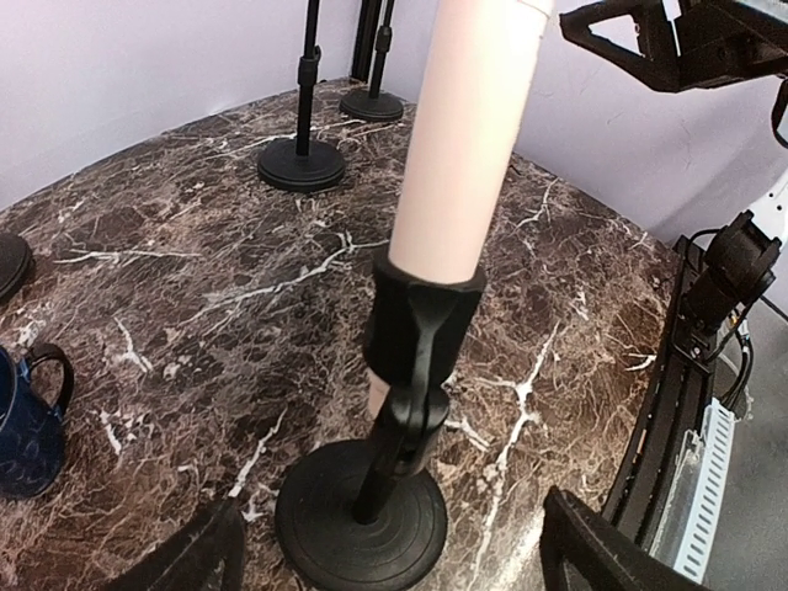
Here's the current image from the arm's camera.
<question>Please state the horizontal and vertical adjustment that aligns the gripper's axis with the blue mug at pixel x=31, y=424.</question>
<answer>The gripper should go 8.7 inches left and 2.5 inches down.</answer>
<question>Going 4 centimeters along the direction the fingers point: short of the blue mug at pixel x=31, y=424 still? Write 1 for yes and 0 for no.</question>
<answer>1</answer>
